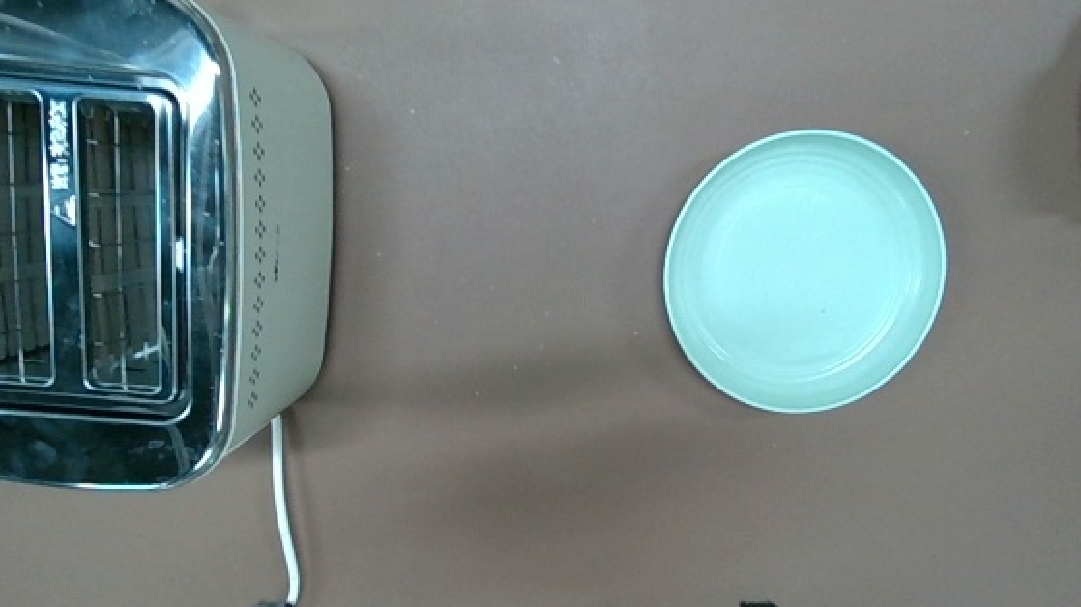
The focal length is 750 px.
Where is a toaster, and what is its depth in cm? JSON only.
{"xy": [138, 234], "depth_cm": 36.5}
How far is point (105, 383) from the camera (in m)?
0.367
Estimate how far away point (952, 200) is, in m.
0.537
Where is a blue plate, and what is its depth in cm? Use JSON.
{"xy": [807, 258], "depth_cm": 53.8}
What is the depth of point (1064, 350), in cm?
56.0
